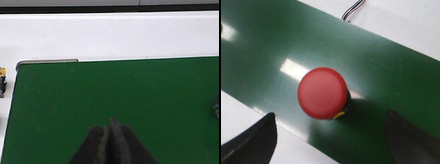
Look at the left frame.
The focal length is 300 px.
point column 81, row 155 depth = 3.4in
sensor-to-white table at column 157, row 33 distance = 21.0in
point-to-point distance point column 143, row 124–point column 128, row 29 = 9.7in
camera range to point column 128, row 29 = 21.2in
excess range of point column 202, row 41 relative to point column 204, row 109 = 6.8in
